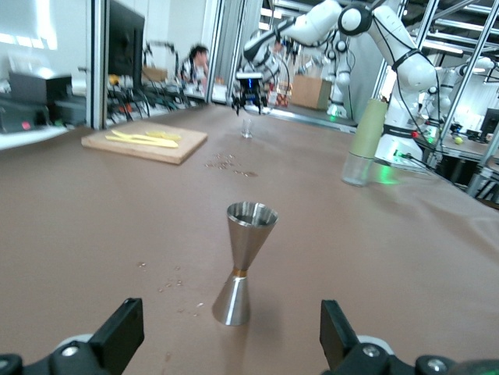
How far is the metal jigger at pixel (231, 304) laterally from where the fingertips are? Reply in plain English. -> Probably 1.1 cm left.
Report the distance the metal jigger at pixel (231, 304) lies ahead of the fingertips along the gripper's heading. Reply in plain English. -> Estimated 13.1 cm.
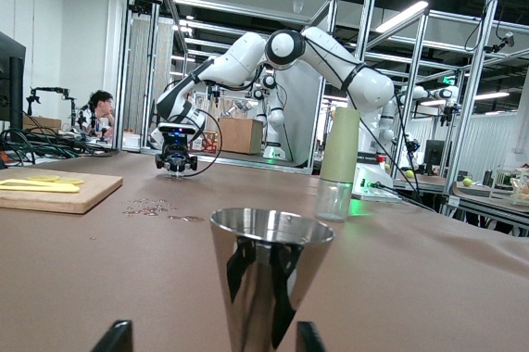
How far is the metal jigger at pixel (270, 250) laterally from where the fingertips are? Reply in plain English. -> Probably 2.1 cm right.
